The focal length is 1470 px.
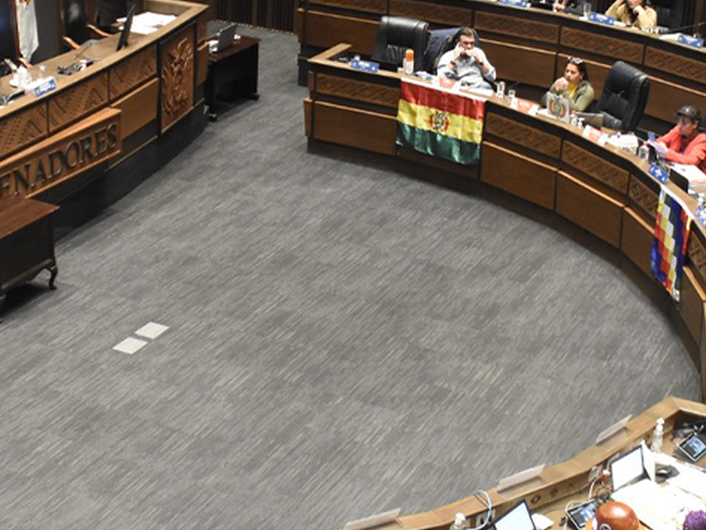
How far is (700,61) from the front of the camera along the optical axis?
11227mm

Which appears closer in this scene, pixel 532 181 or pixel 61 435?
pixel 61 435

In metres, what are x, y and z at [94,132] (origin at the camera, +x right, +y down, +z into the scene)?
(-1.71, -0.88, 9.61)

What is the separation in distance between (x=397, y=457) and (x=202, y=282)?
2307 millimetres

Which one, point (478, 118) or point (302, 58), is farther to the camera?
point (302, 58)

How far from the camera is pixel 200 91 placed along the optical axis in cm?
1156

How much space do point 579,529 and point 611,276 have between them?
4.09 m

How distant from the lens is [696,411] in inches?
251

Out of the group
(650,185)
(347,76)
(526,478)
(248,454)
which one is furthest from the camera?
(347,76)

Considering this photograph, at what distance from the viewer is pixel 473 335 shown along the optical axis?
860cm

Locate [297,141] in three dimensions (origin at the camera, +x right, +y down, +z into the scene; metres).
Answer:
(-0.45, -0.99, 11.74)

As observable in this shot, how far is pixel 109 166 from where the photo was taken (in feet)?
32.6

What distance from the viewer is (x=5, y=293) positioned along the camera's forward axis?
8.43m

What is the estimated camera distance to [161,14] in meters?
11.1

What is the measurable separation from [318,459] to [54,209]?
2535 mm

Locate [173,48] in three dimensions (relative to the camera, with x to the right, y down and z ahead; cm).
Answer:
(-134, -161, 1085)

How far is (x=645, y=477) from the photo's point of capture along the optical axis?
6.01m

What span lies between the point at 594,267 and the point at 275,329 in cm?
237

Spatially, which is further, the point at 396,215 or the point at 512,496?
the point at 396,215

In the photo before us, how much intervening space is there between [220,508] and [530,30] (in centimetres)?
660

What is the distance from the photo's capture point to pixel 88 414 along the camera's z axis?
7.42m

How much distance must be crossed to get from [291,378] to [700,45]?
4.97 m

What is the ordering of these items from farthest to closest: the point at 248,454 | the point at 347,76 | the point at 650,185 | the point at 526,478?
the point at 347,76 → the point at 650,185 → the point at 248,454 → the point at 526,478
